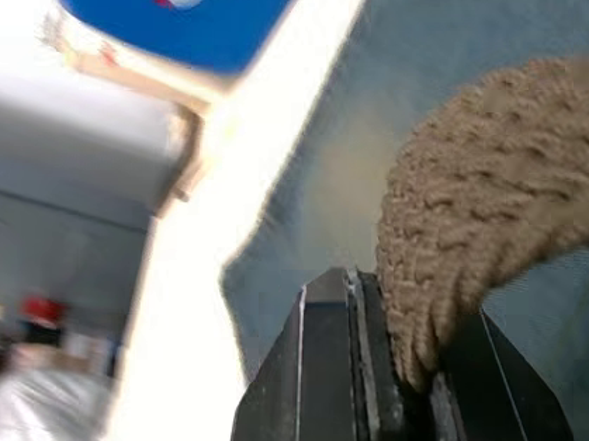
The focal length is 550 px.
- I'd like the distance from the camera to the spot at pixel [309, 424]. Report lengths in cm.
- I'd estimate 5.7cm.
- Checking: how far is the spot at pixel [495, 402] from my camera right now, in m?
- The camera is 0.059m from the spot at pixel [495, 402].
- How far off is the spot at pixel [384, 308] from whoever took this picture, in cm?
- I'd estimate 7.1cm.
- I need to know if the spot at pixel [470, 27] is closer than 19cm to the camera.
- No
